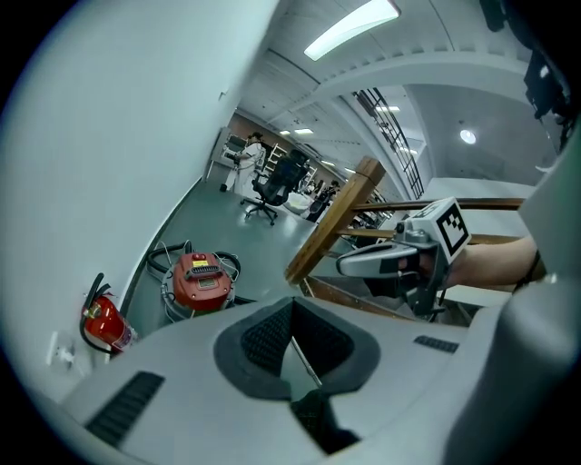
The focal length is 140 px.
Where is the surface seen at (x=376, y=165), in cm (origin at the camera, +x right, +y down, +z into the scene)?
(60.6, -46.3, 81.1)

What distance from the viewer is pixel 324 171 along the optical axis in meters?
5.336

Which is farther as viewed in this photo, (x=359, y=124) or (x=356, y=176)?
(x=359, y=124)

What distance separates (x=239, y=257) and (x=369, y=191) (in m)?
1.270

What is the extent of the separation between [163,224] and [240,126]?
5454mm

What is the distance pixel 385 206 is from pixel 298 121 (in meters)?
4.619

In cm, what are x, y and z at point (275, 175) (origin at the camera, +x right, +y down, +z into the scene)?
(-19.3, -77.9, 181.3)

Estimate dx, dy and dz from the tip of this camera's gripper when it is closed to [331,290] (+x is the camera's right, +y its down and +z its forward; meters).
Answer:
(0.341, 0.428, 0.946)

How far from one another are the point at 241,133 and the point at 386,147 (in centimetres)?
502.4

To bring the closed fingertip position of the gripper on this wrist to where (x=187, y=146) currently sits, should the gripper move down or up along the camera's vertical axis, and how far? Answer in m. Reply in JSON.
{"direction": "up", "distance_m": 0.773}

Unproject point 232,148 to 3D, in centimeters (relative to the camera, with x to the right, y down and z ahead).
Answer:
(-205.8, -304.4, 433.9)

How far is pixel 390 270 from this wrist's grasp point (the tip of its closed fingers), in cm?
12.0

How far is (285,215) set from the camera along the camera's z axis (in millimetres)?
2989

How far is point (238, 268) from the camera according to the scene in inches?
43.71

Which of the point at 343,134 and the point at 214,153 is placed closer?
the point at 214,153

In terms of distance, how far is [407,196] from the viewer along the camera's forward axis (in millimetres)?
4222

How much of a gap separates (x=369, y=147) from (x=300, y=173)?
7.736 feet

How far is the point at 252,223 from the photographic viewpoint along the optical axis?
1945mm

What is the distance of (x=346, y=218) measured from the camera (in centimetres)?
100.7

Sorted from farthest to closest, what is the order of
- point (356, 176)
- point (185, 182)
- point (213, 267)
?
point (185, 182) → point (356, 176) → point (213, 267)

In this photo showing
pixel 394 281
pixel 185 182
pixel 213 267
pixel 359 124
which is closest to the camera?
pixel 394 281

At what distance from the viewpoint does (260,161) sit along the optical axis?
2.462 metres

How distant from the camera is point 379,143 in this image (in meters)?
2.672

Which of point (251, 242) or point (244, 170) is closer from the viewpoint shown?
point (251, 242)

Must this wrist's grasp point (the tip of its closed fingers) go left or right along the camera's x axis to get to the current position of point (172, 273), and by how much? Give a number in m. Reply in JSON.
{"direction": "left", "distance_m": 0.501}

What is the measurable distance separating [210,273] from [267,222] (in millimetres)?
1750

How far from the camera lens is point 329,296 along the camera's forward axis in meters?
1.059
